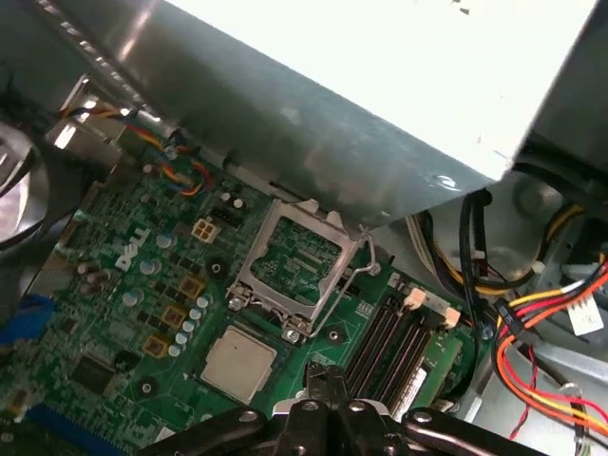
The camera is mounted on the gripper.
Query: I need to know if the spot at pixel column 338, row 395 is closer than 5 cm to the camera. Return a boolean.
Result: false
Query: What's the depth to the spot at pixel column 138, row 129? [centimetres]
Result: ~14.1 cm
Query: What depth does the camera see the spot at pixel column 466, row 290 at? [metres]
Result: ~0.199 m
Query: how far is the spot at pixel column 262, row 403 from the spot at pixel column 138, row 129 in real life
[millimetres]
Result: ~152 mm
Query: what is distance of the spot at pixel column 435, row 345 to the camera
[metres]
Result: ~0.192 m
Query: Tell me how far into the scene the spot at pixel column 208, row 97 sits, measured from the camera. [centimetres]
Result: ~12.6 cm
